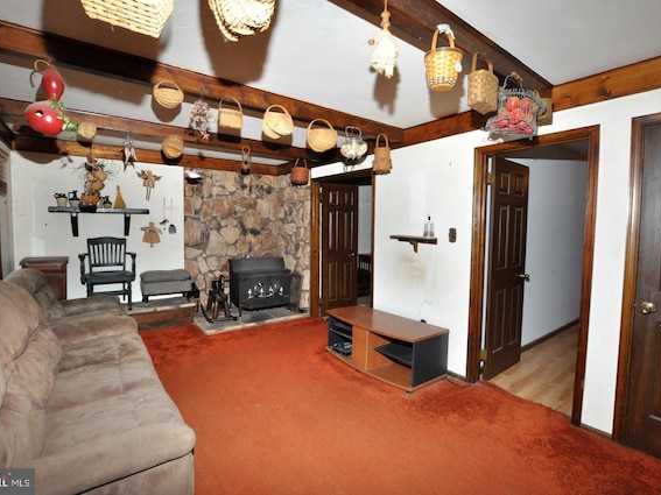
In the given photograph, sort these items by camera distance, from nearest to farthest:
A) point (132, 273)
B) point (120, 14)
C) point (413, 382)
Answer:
point (120, 14), point (413, 382), point (132, 273)

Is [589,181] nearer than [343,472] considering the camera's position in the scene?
No

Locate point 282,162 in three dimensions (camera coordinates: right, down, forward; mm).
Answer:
(-760, -1349, 5451)

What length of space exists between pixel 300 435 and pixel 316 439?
12cm

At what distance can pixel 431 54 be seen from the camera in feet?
4.80

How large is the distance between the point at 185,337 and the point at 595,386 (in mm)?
3878

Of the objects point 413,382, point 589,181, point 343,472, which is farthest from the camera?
point 413,382

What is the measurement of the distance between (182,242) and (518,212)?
173 inches

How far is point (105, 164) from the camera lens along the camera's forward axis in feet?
14.9

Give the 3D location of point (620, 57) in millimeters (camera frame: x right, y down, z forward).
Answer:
(1671, -1094, 1998)

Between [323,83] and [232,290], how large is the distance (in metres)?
3.35

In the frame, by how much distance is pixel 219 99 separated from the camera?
2.46 m

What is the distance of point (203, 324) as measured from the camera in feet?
14.6

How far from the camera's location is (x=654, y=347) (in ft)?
6.80

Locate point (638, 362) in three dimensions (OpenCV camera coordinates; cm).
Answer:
(189, 71, 214)

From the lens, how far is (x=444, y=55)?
1.44 meters

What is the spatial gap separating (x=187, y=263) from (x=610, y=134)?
16.5 ft

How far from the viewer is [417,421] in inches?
94.6

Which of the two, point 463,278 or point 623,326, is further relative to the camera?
point 463,278

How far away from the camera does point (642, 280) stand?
6.91 feet

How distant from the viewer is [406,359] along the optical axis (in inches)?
114

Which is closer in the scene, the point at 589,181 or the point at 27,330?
the point at 27,330

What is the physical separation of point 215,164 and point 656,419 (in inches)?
207
